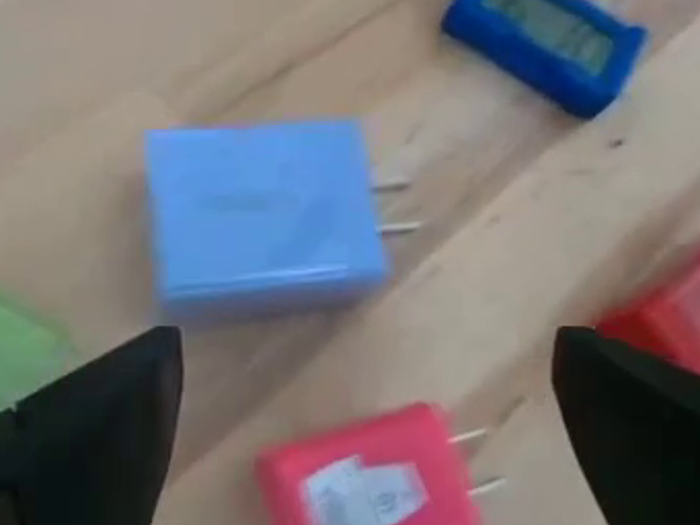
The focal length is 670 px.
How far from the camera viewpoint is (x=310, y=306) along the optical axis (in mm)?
173

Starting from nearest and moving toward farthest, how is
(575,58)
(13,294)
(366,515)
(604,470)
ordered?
(604,470) → (366,515) → (13,294) → (575,58)

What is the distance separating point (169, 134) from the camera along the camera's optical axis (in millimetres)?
154

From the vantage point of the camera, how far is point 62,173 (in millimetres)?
173

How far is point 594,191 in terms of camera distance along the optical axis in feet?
0.72

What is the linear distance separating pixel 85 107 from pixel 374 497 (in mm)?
129

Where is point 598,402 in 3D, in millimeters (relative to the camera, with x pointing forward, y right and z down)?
(94, 34, 19)

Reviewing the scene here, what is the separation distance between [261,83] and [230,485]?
11.5 cm

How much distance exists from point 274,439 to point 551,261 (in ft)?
0.33

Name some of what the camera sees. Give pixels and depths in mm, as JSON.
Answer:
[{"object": "pink-red plug", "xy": [374, 495], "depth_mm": 132}, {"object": "light blue plug", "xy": [257, 210], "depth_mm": 154}]

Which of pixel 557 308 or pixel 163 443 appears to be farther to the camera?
pixel 557 308

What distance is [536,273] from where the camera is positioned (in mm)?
202

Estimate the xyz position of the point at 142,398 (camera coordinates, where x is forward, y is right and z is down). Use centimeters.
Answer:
(8.5, -2.7, 1.8)

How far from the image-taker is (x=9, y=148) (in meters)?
0.17

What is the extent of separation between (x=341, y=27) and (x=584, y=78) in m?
0.08

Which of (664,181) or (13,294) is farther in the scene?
(664,181)

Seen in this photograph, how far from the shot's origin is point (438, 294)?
0.19m

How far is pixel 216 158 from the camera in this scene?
6.12 inches
